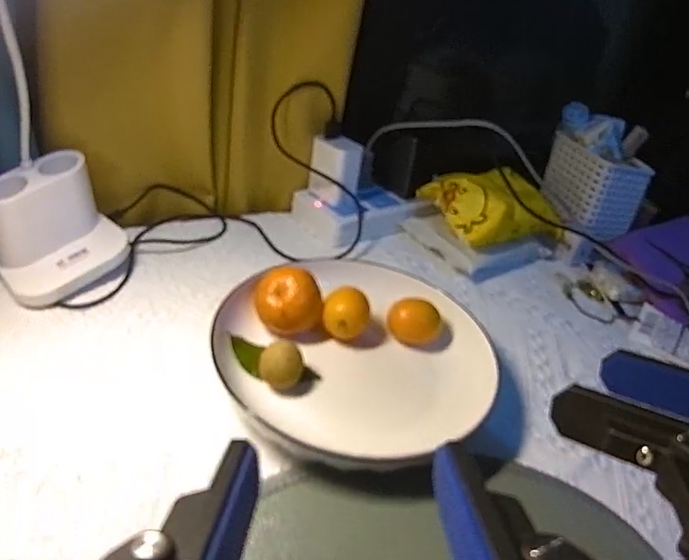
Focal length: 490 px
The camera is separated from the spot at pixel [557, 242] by 0.497m.
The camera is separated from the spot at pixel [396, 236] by 0.470m.
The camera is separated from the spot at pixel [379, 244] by 0.448m.
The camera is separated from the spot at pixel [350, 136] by 0.506m.
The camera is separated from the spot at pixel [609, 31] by 0.640m.
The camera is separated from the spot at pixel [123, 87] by 0.335m.
